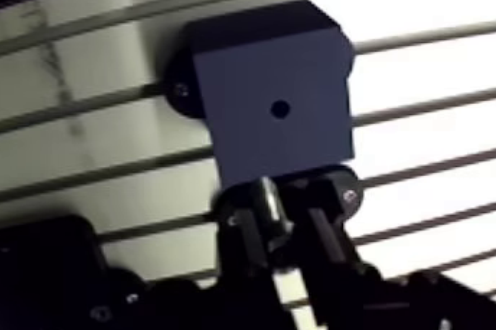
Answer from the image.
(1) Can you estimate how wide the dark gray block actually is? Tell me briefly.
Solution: From the image, the width of the dark gray block is estimated at 74 mm.
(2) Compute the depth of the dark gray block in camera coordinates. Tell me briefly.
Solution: The dark gray block is at a depth of 265 mm.
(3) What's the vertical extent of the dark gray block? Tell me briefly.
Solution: In this pose, the height of the dark gray block is 71 mm.
